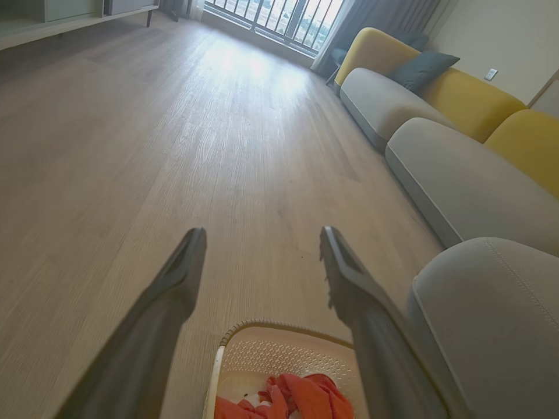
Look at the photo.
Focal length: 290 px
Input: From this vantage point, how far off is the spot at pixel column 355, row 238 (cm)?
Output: about 106.7 cm
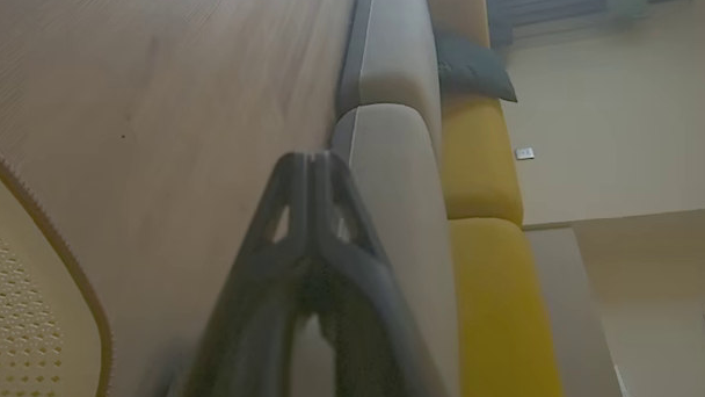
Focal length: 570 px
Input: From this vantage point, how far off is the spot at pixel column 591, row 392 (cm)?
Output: about 194.9 cm
